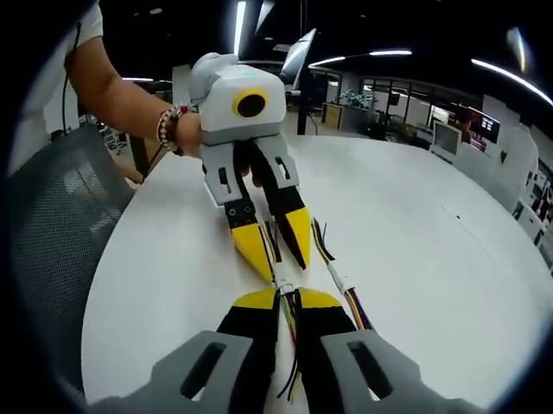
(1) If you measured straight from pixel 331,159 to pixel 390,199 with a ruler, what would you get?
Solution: about 18 centimetres
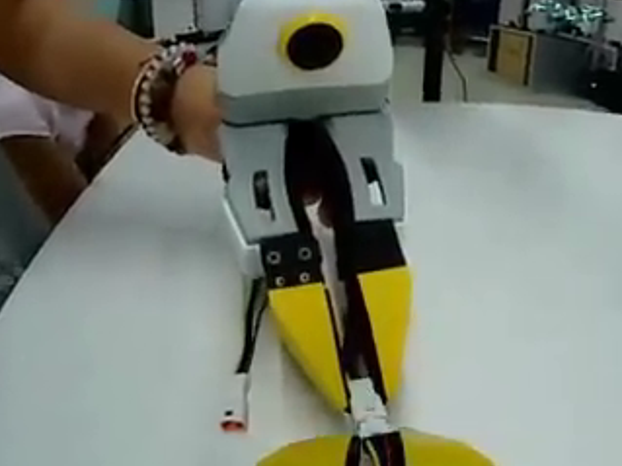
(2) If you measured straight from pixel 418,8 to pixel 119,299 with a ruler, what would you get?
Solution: about 51 centimetres
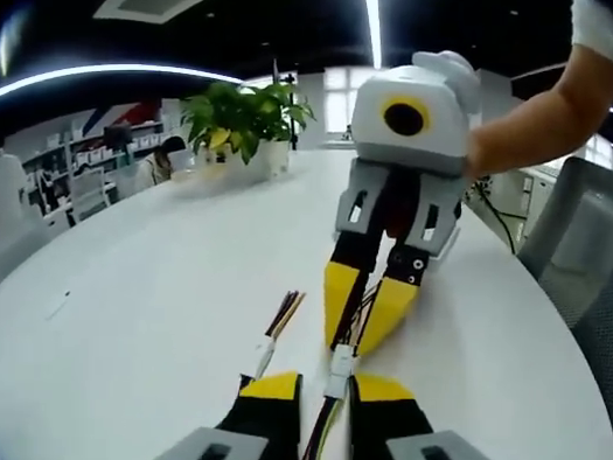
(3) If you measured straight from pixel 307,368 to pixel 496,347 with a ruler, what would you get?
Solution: about 14 centimetres
